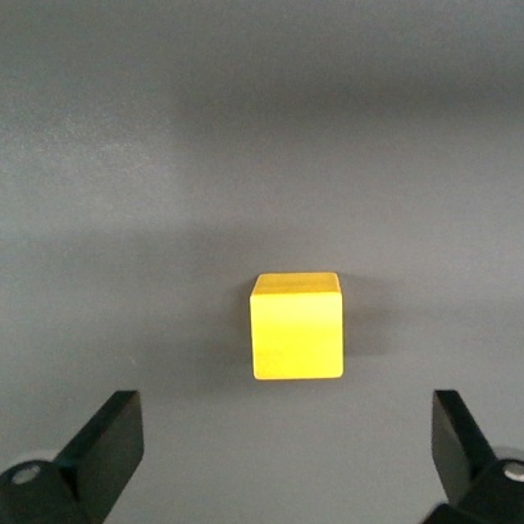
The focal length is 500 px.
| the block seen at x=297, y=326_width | 5 centimetres. |
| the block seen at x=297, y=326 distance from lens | 27 centimetres. |
